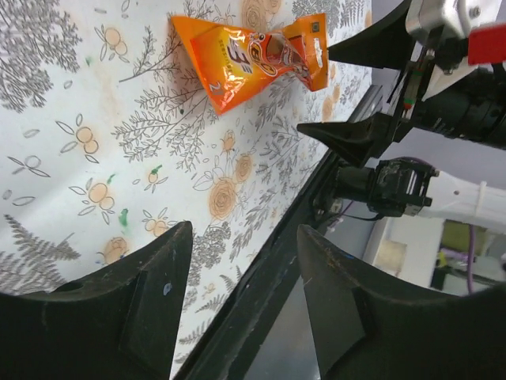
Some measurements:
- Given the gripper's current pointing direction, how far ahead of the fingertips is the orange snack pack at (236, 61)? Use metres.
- 0.133 metres more.
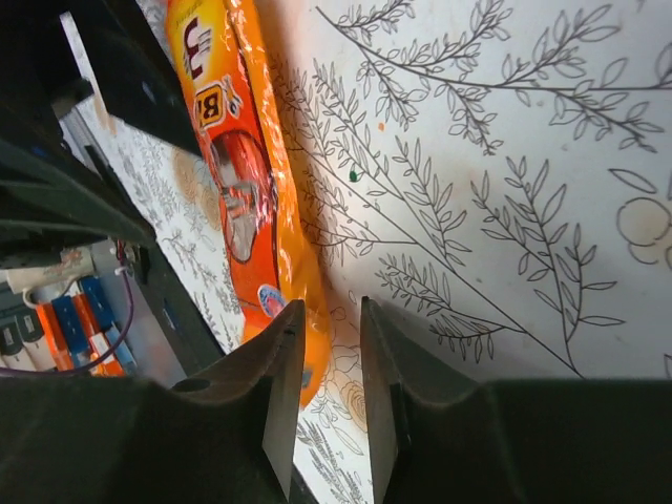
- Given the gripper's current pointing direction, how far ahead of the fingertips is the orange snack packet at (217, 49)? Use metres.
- 0.069 metres more.
